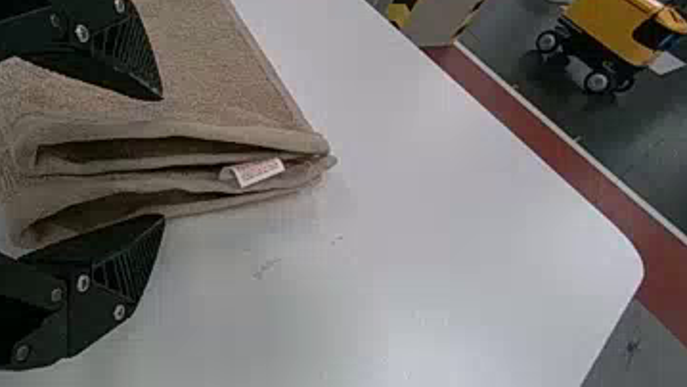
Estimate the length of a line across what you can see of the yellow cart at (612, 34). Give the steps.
Real size ≈ 76.1 cm
Edges: (574, 0), (646, 66)
Size in pixels = √((646 − 574)² + (66 − 0)²) = 98 px
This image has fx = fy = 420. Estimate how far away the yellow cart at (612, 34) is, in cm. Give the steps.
Distance = focal length × real size ÷ size in pixels = 420 × 76.1 ÷ 98 = 326.1 cm
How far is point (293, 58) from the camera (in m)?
0.36
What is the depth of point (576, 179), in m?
2.27
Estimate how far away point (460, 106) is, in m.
0.42
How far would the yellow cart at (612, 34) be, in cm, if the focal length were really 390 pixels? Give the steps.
Distance = focal length × real size ÷ size in pixels = 390 × 76.1 ÷ 98 = 302.8 cm
